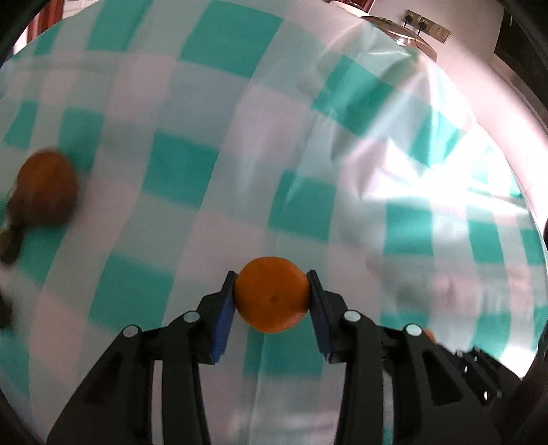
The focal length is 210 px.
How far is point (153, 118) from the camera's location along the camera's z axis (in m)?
0.117

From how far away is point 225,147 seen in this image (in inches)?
5.49

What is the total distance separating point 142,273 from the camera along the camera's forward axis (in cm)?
12.2

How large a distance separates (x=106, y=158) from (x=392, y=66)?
22.8cm

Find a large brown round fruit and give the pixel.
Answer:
[44, 188]

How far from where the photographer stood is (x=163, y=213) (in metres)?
0.149

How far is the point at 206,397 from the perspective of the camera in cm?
9.2

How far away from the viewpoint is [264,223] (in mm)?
167

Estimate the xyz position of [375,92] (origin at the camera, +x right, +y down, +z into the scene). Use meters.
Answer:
(0.075, -0.097, 0.119)

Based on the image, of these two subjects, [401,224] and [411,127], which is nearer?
[411,127]

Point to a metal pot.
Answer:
[408, 37]

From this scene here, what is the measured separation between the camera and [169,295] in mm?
121

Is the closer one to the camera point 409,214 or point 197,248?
point 197,248

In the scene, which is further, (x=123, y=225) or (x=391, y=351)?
(x=123, y=225)

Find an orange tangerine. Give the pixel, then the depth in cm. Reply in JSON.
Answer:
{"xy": [271, 294], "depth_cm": 9.6}

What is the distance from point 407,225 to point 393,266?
42 millimetres

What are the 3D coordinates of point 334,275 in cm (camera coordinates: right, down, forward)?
(4.9, 4.0, 16.2)

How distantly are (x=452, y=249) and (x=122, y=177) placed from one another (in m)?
0.299

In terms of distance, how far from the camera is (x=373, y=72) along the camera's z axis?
0.355 feet

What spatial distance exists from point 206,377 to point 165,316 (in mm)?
47
